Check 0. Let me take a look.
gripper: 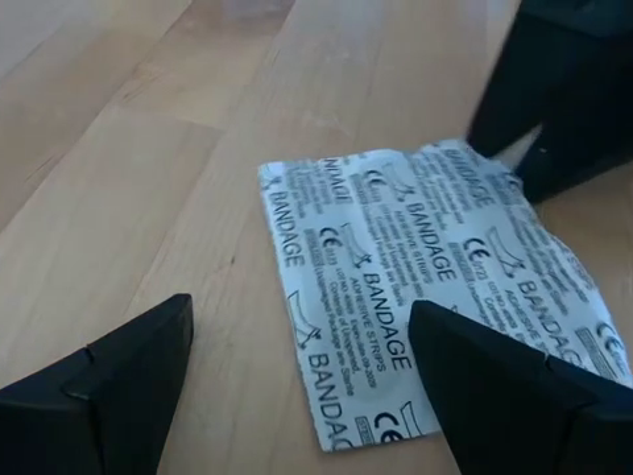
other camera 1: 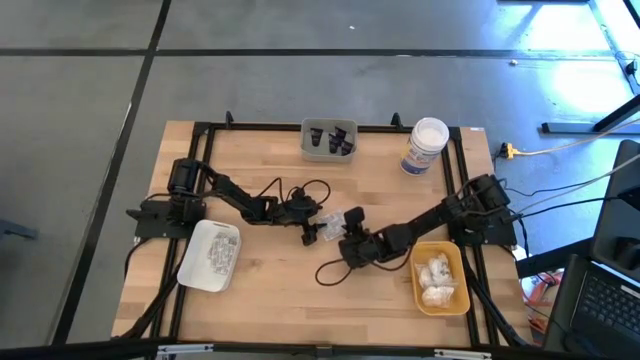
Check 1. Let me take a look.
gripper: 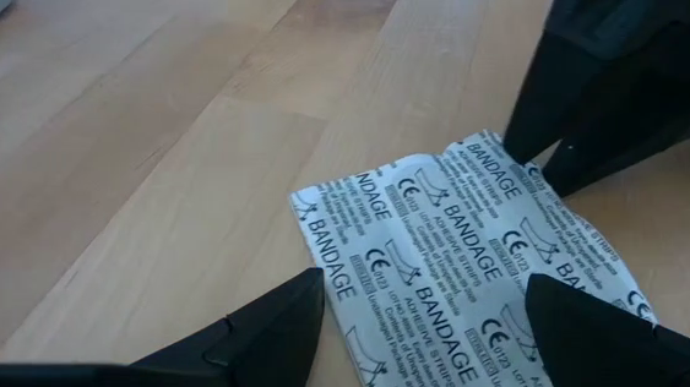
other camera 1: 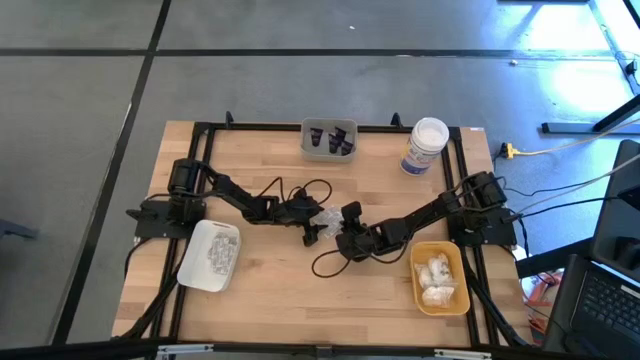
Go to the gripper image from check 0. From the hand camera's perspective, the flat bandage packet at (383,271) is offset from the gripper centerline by 0.014 metres up.
